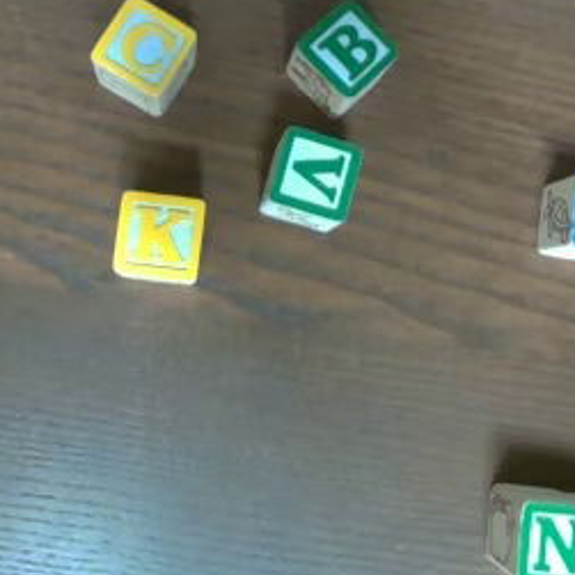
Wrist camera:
Q: Depth of the yellow-topped cube seen at [163, 221] from the viewer?
1: 13 centimeters
2: 27 centimeters
3: 6 centimeters
4: 57 centimeters
A: 2
Q: Quick check: the yellow-topped cube seen at [163, 221] wider than 7 centimeters?
1: Yes
2: No
A: 2
